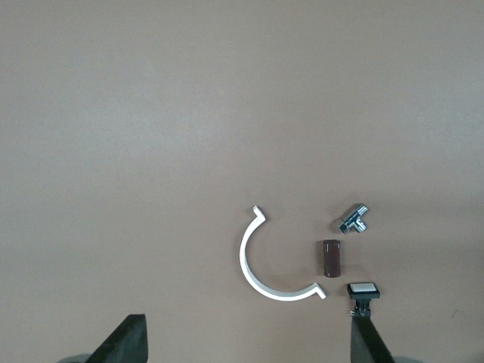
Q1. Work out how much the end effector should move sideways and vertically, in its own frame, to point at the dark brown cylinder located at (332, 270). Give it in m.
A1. 0.115m to the right, 0.087m down

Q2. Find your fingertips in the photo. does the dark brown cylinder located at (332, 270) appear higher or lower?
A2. higher

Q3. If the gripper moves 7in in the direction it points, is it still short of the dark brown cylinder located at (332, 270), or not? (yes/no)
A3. yes

